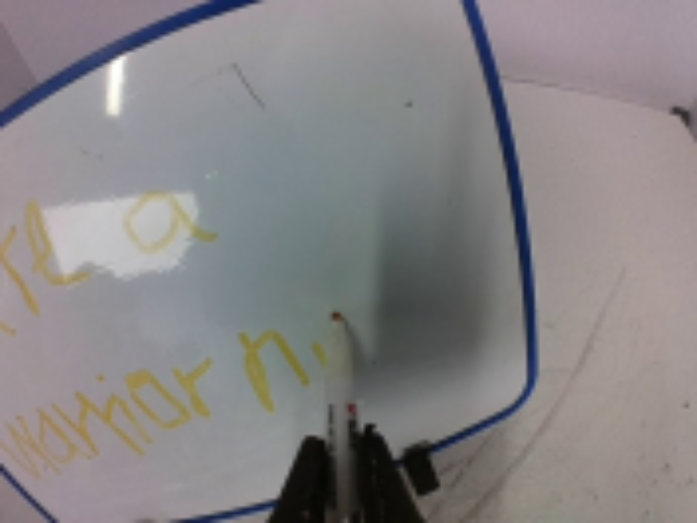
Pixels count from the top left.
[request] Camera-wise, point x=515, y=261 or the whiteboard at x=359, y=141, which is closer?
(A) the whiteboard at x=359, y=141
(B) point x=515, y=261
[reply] (A) the whiteboard at x=359, y=141
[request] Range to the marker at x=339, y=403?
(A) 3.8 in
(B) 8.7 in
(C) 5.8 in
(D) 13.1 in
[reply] (A) 3.8 in
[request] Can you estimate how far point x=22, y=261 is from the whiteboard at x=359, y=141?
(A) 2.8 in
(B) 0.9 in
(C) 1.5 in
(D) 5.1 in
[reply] (D) 5.1 in
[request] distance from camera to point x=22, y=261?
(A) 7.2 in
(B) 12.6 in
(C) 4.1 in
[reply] (C) 4.1 in
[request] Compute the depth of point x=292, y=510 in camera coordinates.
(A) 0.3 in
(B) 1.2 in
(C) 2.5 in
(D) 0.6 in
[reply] (C) 2.5 in
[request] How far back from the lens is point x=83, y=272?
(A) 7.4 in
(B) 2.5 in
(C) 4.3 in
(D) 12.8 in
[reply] (C) 4.3 in
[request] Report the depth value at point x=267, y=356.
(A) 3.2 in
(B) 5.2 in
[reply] (B) 5.2 in
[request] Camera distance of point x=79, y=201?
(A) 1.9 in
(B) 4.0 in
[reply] (B) 4.0 in
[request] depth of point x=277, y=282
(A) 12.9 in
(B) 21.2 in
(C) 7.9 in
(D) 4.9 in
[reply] (D) 4.9 in
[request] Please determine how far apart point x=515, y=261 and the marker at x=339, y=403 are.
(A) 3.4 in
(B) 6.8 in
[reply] (A) 3.4 in
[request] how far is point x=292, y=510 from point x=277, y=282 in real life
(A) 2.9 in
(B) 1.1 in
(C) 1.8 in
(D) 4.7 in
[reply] (A) 2.9 in
